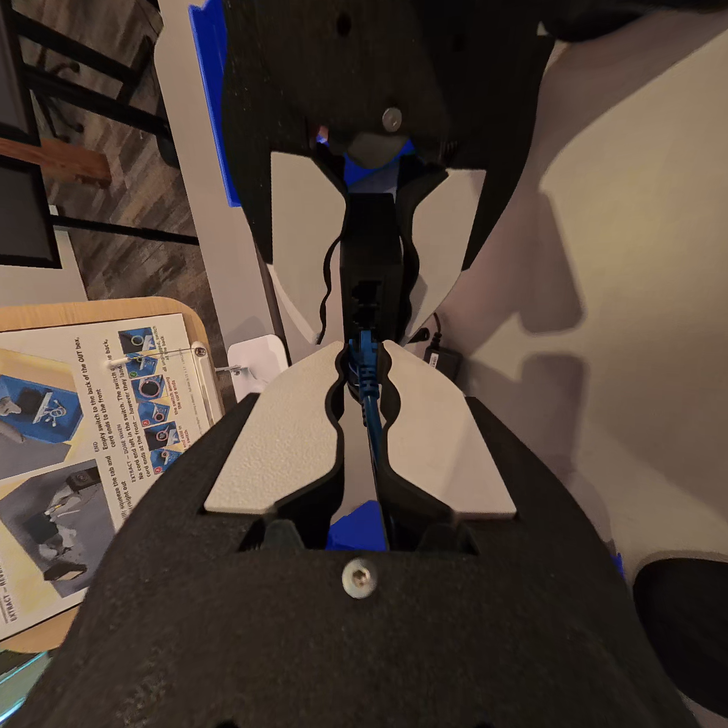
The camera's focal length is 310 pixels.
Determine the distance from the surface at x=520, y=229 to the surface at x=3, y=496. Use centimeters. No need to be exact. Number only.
54
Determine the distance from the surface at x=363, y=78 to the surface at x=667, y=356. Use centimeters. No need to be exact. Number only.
29
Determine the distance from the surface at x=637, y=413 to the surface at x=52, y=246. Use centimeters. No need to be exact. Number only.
119
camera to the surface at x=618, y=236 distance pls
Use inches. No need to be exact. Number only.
10
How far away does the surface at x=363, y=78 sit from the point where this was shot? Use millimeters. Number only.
83
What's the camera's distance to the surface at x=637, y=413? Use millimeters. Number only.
253
